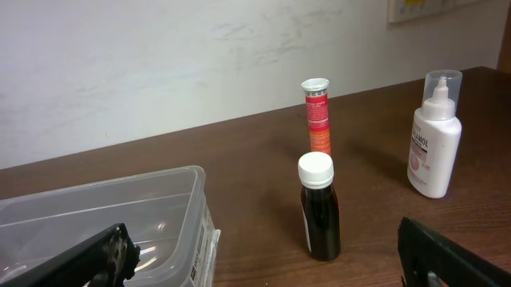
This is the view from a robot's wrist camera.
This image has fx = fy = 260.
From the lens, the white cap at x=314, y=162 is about 221 mm away.
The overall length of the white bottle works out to 142 mm.
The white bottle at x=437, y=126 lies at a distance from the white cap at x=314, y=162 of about 146 mm.
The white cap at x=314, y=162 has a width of 28 mm.
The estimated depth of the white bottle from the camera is 263 mm.
